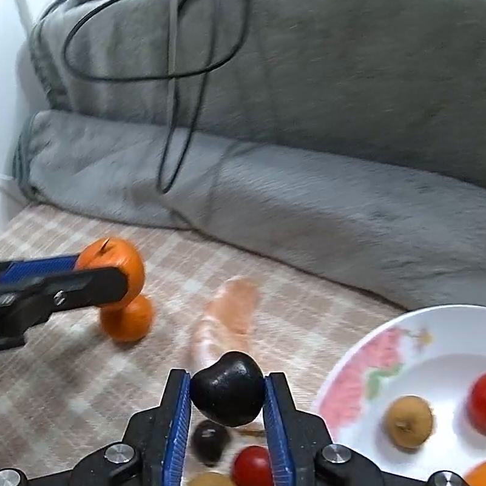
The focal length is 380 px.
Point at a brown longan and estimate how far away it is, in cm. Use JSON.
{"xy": [408, 421], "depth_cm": 15.2}
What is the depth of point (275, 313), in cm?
24.2
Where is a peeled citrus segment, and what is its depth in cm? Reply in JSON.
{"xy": [226, 318], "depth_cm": 22.3}
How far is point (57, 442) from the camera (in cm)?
20.1
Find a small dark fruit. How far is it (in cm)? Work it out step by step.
Location: (227, 389)
Endpoints: (202, 412), (262, 371)
Size in the image = sqrt((262 - 202)^2 + (412 - 371)^2) = 73 px
Real size: about 2.4 cm
Distance = focal length * real size / size in the image = 380 * 2.4 / 73 = 12.5 cm
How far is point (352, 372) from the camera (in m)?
0.172
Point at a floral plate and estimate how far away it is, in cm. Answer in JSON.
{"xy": [360, 384], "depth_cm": 17.1}
